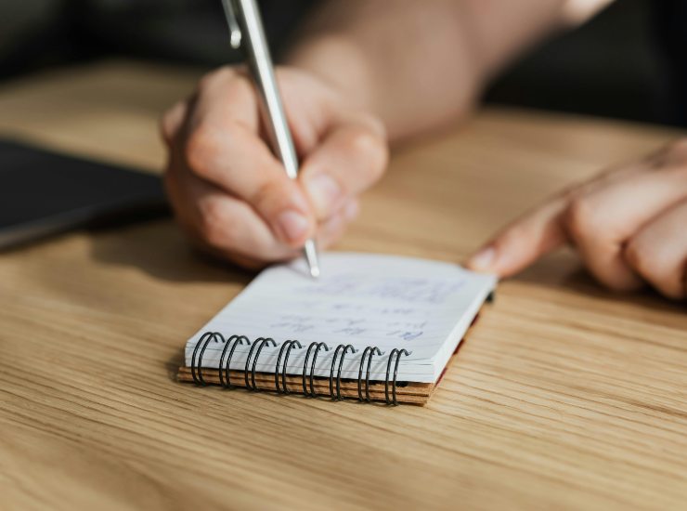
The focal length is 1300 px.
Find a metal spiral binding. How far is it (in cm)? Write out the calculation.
Position in the image: (283, 367)
Edges: (192, 356), (396, 374)
Size in the image = √((396 - 192)² + (374 - 356)²) = 205 px
Physical size ≈ 6.2 cm
Distance from the camera = focal length · physical size / size in the image = 1300 · 6.2 / 205 = 39.3 cm
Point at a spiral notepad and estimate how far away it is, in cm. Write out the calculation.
Position in the image: (340, 328)
Edges: (187, 353), (493, 289)
Size in the image = √((493 - 187)² + (353 - 289)²) = 313 px
Physical size ≈ 9.8 cm
Distance from the camera = focal length · physical size / size in the image = 1300 · 9.8 / 313 = 40.7 cm
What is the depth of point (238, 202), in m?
0.458
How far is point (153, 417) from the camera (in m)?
0.378
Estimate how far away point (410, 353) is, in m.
0.386
